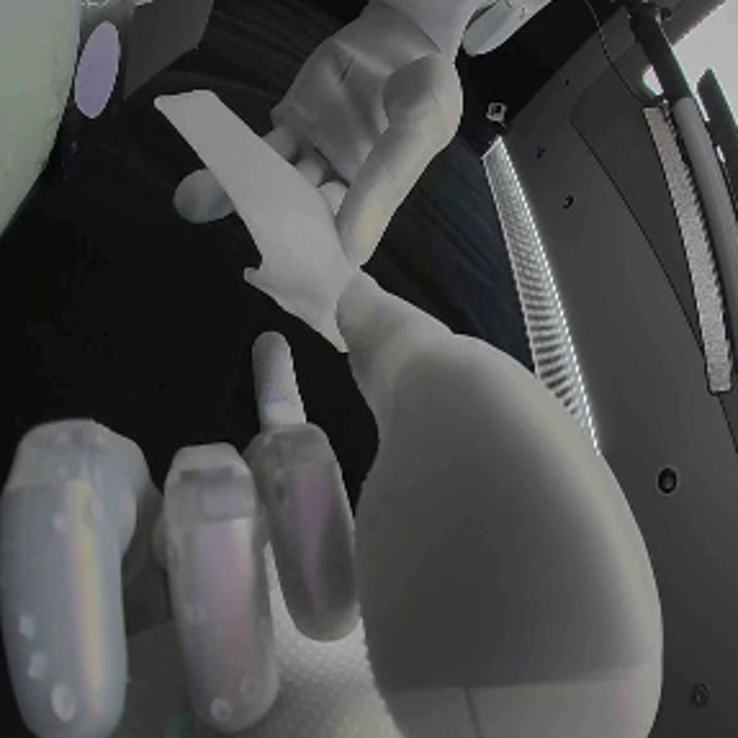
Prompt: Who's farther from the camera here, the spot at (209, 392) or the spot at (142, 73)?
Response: The spot at (209, 392)

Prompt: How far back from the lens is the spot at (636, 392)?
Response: Around 120.3 cm

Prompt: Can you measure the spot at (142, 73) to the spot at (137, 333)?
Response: Around 37.7 cm

